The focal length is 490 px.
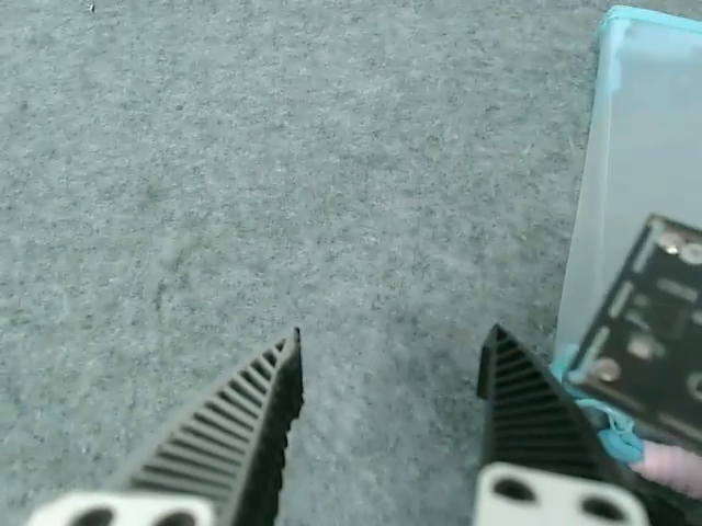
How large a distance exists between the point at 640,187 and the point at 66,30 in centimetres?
33.2

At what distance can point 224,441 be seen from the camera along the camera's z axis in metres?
0.091

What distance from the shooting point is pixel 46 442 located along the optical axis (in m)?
0.206

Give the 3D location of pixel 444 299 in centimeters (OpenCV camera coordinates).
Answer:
(4.1, 1.2, 21.5)

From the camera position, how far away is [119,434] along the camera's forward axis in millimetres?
205

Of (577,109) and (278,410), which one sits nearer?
(278,410)

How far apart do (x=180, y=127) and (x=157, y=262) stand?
7.8 centimetres

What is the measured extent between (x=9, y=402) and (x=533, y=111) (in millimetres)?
278

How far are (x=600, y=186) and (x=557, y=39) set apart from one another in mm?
92

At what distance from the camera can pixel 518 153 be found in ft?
0.788

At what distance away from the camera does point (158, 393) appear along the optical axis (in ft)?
0.686

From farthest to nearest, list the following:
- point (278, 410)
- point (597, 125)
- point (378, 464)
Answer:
point (597, 125) → point (378, 464) → point (278, 410)

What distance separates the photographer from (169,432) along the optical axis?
0.301 feet

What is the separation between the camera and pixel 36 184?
0.848ft

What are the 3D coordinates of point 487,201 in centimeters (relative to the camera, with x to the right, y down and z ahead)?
(6.4, -3.3, 23.2)

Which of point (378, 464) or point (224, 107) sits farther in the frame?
point (224, 107)

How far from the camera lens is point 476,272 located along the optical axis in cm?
21.9

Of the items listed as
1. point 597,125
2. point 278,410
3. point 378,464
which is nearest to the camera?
point 278,410

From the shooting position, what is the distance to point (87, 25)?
11.84 inches

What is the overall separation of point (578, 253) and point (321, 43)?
17.8 centimetres

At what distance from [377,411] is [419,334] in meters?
0.036

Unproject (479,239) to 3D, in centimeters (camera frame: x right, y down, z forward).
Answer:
(5.9, -1.5, 22.5)
